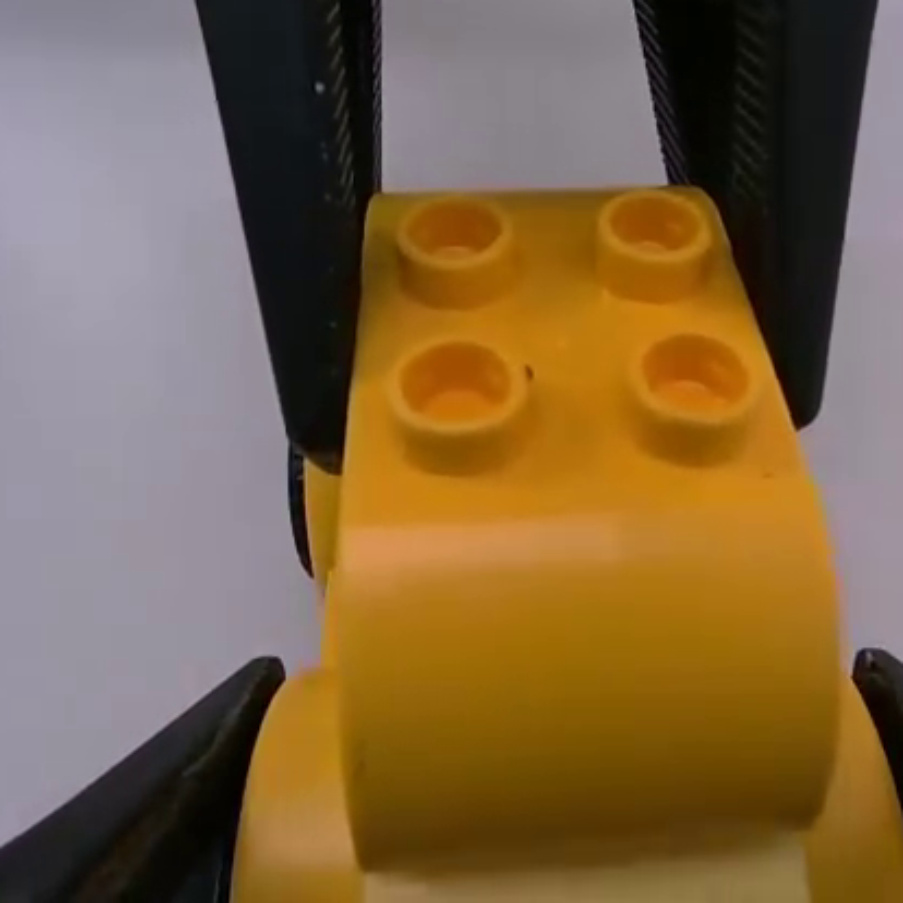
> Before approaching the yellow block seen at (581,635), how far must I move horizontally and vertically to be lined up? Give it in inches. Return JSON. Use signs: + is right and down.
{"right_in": 0.0, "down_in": -1.3}
